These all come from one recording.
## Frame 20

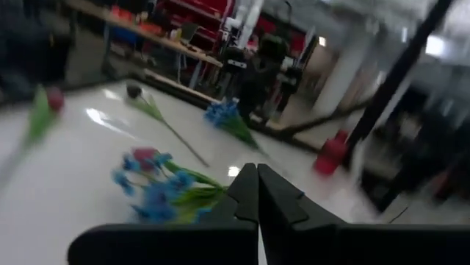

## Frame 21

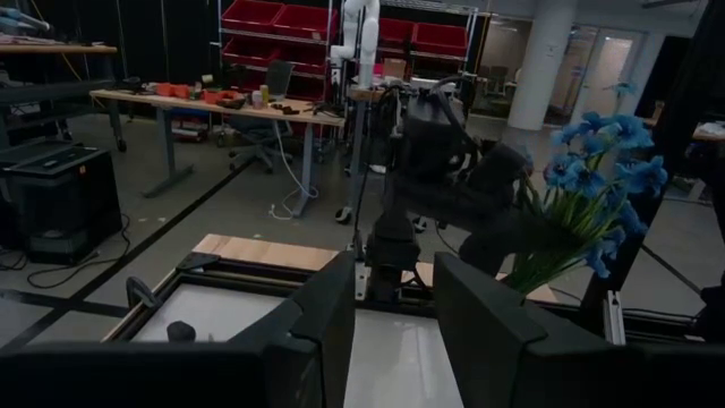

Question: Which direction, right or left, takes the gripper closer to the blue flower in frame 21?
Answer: Right

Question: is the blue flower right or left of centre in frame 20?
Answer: Left

